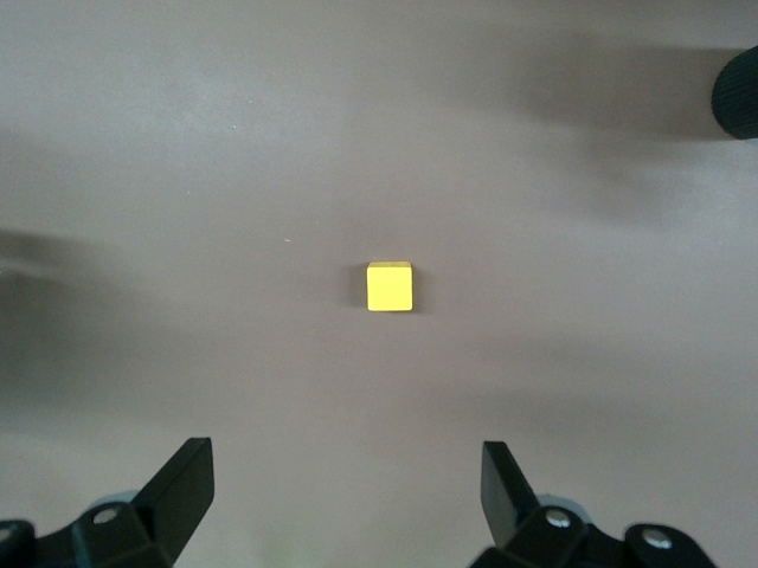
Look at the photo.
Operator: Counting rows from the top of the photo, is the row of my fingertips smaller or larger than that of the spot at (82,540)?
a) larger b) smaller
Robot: b) smaller
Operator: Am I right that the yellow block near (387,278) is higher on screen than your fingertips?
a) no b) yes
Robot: b) yes
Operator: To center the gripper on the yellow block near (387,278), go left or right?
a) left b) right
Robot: b) right
